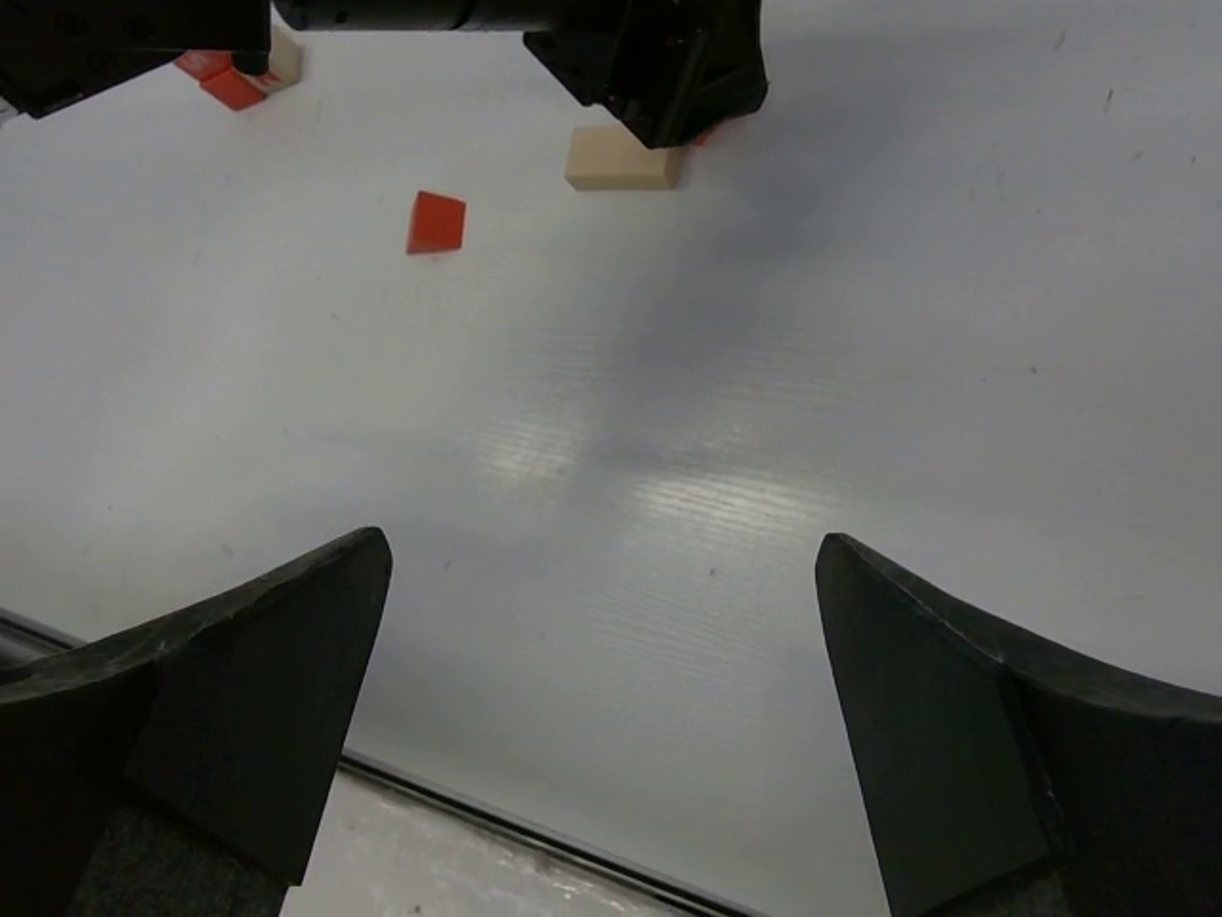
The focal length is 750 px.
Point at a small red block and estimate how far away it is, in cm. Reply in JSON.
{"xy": [440, 214], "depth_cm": 43.3}
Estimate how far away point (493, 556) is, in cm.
38.8
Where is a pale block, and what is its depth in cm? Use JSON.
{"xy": [608, 161], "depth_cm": 38.6}
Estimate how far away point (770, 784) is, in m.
0.319
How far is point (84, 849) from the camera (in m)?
0.069
